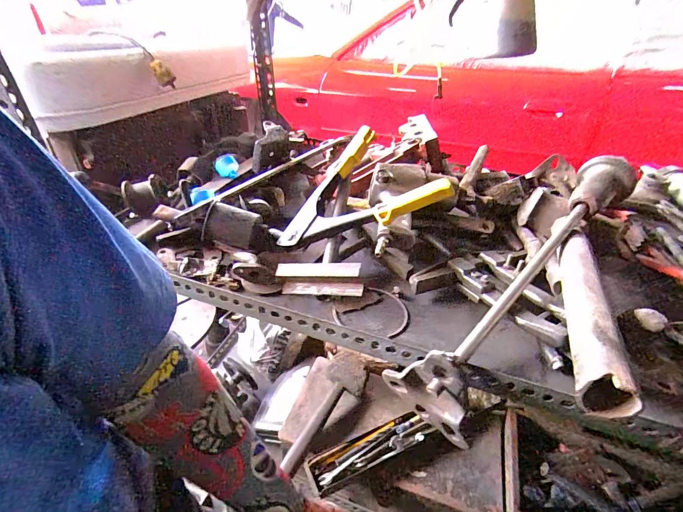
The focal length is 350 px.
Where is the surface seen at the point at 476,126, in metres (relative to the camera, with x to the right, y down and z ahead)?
(0.684, -0.654, 1.786)

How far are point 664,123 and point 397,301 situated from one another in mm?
1871

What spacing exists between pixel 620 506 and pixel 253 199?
841 mm

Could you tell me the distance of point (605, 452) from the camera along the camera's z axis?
0.665 meters

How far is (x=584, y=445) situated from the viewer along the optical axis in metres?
0.680

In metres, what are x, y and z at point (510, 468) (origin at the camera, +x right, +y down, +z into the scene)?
(0.305, 0.383, 0.636)

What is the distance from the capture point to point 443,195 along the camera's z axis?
446 mm

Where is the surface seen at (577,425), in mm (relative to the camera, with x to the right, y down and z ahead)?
(464, 333, 693)

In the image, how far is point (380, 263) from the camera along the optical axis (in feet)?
1.811

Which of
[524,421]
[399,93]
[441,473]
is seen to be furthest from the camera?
[399,93]

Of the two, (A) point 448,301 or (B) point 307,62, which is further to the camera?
(B) point 307,62

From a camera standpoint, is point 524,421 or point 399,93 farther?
point 399,93

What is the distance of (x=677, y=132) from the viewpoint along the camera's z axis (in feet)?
5.171

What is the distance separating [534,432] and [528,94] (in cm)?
150.0

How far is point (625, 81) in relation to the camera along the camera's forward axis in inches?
60.82

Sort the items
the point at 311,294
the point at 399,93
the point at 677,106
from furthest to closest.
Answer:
the point at 399,93
the point at 677,106
the point at 311,294

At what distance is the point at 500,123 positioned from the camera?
5.706ft

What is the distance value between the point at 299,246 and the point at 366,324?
16.0 centimetres

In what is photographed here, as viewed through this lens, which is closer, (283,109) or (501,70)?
(501,70)

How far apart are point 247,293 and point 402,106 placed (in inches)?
77.59

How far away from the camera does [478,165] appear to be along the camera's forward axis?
0.770 meters

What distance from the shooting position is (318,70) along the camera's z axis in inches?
76.35

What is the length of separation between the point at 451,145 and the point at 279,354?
1491mm
